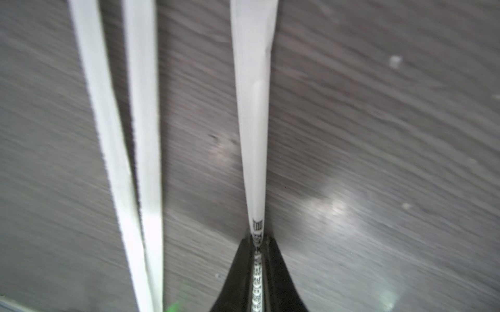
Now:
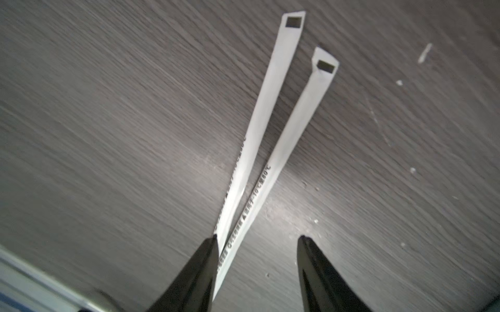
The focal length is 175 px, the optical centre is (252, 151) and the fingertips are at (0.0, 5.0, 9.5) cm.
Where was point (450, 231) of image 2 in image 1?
[498, 168]
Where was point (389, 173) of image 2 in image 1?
[348, 80]
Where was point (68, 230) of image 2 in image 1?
out of view
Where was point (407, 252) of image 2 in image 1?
[416, 216]
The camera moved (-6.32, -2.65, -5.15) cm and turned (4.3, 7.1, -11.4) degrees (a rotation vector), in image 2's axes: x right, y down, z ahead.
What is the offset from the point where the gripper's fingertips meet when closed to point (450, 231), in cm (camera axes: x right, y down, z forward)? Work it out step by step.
In image 1: (498, 168)
Lens distortion: small, but non-square pixels can throw off triangulation
Depth ≈ 12.7 cm
Right of the camera ≈ 14.4 cm
Down from the camera ≈ 5.5 cm
Offset = (right, down, depth) − fingertips = (14.4, 5.5, 12.7) − (0.0, 5.0, 9.5) = (14.4, 0.5, 3.2) cm
Would the fingertips close on that exact spot? no
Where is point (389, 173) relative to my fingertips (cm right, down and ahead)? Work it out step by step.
In image 1: (348, 80)
Lens distortion: small
Without the rotation = (348, 80) rotated by (-4.3, -7.1, 11.4) degrees = (329, 115)
Parallax in x = 329 − 389 = -60 px
Pixels from centre = 329 − 252 = 77 px
Depth = (focal length × move right − pixels from centre × move ahead) ÷ parallax = (175 × (-6.32) − 77 × (-5.15)) ÷ (-60) = (-1106 − (-396.55)) ÷ (-60) = -709.45 ÷ (-60) = 11.8 cm
Right of the camera = (x − centre x) × depth ÷ focal length = (389 − 252) × 11.8 ÷ 175 = 9.2 cm
Down from the camera = (y − centre y) × depth ÷ focal length = (173 − 151) × 11.8 ÷ 175 = 1.5 cm
Offset = (right, down, depth) − fingertips = (9.2, 1.5, 11.8) − (0.0, 5.0, 9.5) = (9.2, -3.5, 2.3) cm
Would the fingertips close on that exact spot? no
